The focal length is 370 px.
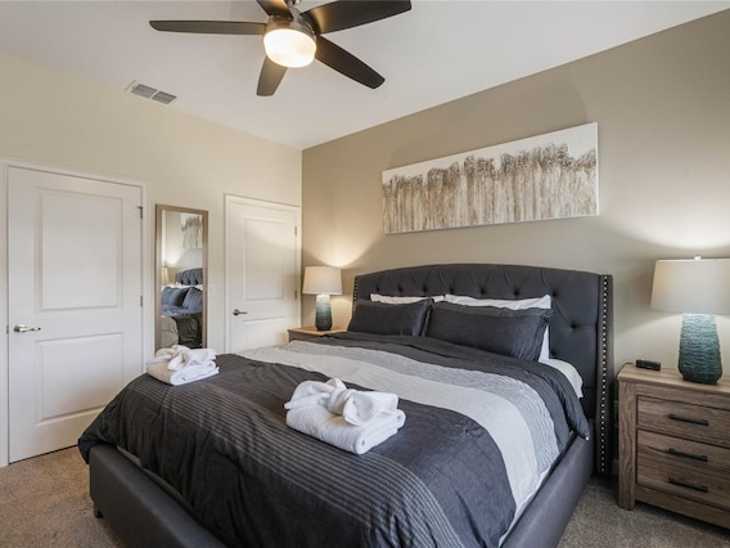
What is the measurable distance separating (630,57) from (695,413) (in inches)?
85.4

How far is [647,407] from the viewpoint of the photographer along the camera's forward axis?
1.94m

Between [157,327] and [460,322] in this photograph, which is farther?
[157,327]

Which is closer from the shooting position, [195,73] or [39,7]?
[39,7]

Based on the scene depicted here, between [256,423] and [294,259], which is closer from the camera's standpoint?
[256,423]

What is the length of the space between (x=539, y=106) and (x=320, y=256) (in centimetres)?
265

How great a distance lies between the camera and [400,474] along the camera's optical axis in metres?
1.00

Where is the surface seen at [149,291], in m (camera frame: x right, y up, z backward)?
(-1.89, -0.15, -3.36)

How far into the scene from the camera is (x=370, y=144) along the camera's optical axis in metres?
3.83

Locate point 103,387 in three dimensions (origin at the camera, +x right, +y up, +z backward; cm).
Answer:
(-213, -93, -313)

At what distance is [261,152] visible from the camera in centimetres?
418

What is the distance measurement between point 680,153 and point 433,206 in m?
1.70

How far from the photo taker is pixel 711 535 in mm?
1762

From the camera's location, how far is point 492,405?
4.77ft

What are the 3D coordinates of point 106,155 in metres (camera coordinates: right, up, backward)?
(-2.11, 0.97, -3.13)

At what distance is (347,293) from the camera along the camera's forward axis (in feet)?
13.3

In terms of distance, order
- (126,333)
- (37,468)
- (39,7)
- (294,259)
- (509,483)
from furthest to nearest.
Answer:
(294,259) → (126,333) → (37,468) → (39,7) → (509,483)

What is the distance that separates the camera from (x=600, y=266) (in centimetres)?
246

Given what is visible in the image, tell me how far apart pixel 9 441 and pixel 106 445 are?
1367 millimetres

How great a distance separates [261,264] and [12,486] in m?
2.52

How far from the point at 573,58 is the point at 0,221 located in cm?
413

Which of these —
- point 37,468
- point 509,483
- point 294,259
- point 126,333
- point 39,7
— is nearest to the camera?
point 509,483

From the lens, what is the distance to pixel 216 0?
2.13 metres
